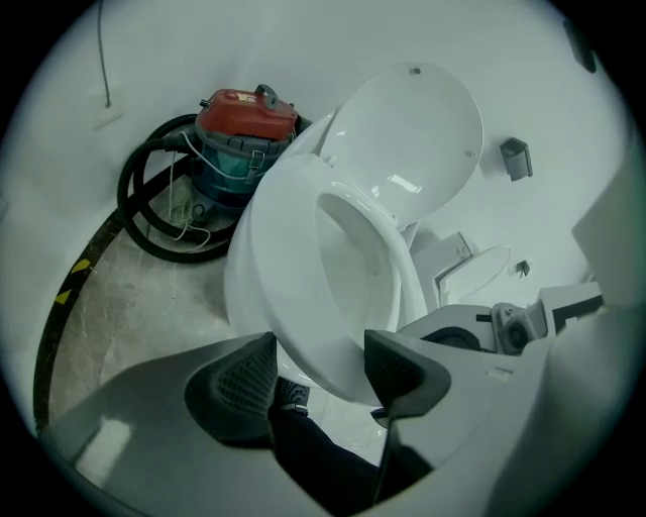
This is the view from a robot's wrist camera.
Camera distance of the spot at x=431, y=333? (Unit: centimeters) About 10.4cm
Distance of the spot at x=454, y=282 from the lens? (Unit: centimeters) About 65.9cm
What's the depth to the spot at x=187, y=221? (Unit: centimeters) About 43.3cm
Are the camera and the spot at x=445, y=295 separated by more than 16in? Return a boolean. True
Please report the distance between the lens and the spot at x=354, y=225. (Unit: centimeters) About 39.0cm
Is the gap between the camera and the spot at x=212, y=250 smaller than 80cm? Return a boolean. True
